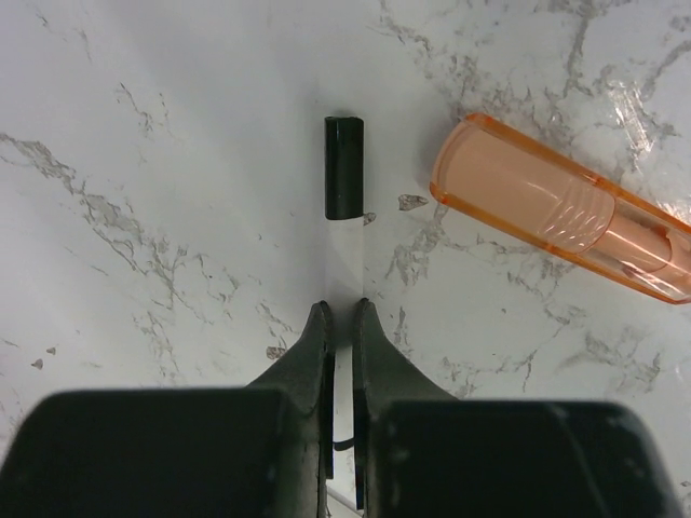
- Which one's further back, the spot at 397,105 or the spot at 152,305?
- the spot at 152,305
- Given 7 centimetres, is the spot at 609,360 nearer the camera than that?
- no
- Is it the case that the spot at 252,324 is closer to the camera than the spot at 558,177?
- no
- Does the gap between the lens and the spot at 597,17 exceed 19 centimetres?
- no
- Estimate the distance between the camera and the spot at 463,49.
- about 11.9 centimetres
- Q: distance between the spot at 252,324 and the spot at 558,177?
- about 11.8 centimetres
